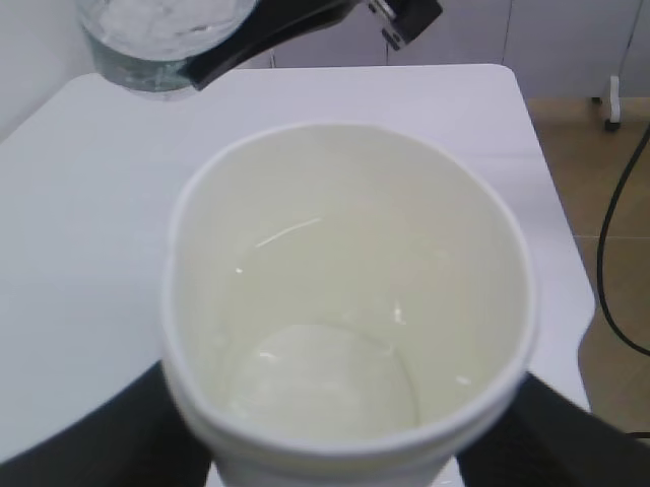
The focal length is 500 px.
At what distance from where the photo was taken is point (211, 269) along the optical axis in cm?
11.0

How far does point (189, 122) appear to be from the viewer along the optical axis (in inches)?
23.52

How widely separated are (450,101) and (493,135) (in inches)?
3.34

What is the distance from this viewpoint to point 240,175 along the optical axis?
108mm

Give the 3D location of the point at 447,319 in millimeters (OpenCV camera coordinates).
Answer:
(29, 22, 117)

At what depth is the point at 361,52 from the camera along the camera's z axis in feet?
5.718

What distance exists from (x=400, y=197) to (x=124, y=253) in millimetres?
365

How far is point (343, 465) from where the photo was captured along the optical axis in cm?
6.6

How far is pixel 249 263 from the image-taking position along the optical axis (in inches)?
4.89

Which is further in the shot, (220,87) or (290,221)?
(220,87)

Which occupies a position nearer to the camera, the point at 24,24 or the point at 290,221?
the point at 290,221

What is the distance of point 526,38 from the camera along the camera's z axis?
179.5 cm

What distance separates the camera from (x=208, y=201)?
0.103 meters

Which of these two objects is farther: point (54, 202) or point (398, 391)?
point (54, 202)

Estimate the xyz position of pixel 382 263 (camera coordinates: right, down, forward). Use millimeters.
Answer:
(15, 10, 131)

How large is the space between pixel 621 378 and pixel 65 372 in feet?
3.926

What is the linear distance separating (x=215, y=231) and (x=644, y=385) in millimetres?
1319
